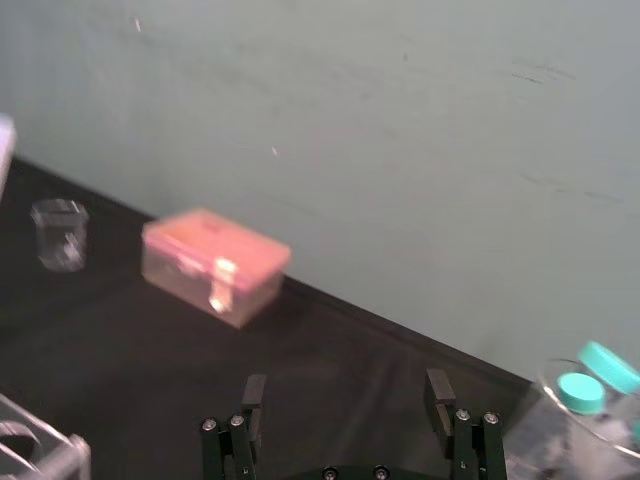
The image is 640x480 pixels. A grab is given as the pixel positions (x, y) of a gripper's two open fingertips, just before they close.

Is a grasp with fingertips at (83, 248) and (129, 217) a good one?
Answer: No

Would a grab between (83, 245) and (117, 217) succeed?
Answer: No

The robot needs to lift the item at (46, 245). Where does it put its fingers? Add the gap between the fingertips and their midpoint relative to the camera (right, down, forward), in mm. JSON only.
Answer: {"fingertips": [[20, 240], [98, 239]], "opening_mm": 61, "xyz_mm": [-245, -6, 365]}

